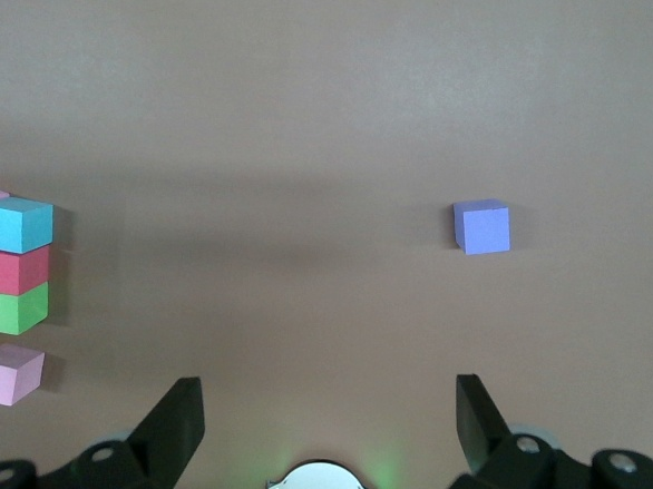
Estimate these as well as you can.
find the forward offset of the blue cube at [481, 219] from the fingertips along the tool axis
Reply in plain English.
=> The along-axis distance from the fingertips to the blue cube at [481, 219] works out to 40.5 cm.
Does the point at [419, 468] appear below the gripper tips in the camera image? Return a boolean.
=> True.
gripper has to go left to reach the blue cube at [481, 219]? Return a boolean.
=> false
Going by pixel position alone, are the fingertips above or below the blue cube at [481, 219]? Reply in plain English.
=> In the photo, the fingertips are below the blue cube at [481, 219].
